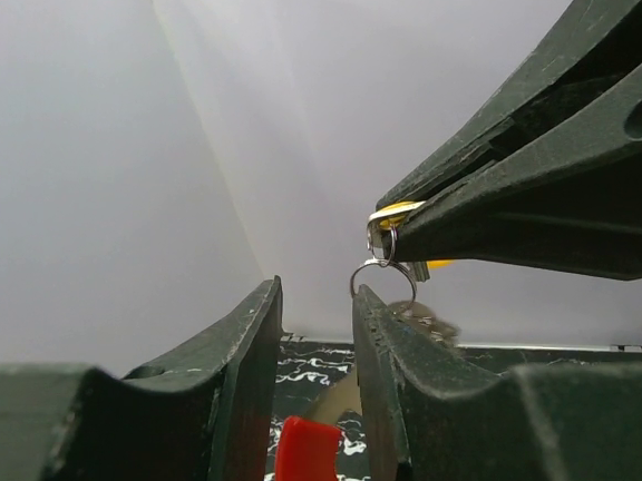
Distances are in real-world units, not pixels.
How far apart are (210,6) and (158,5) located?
0.394 ft

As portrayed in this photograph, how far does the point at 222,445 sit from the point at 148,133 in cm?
79.6

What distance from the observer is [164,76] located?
799mm

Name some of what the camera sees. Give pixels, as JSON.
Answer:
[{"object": "thin wire ring", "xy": [382, 262]}, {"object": "small dull key", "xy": [427, 324]}]

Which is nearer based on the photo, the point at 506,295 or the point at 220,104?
the point at 506,295

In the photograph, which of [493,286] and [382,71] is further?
[493,286]

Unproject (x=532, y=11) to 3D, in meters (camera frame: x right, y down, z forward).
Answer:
(0.259, -0.280, 0.529)

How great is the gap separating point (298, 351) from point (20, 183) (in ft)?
1.897

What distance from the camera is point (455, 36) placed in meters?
0.579

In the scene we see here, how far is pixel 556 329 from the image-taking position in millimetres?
717

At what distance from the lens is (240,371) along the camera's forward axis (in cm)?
7.7

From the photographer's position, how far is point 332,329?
966 millimetres

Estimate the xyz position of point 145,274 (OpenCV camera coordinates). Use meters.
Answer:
(-0.303, 0.059, 0.752)

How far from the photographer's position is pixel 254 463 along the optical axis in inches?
3.78

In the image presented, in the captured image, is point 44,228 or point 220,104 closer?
point 44,228

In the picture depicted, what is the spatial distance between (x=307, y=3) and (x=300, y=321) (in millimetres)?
649

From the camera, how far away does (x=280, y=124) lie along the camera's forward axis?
77.2cm

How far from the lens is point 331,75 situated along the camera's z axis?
683 mm
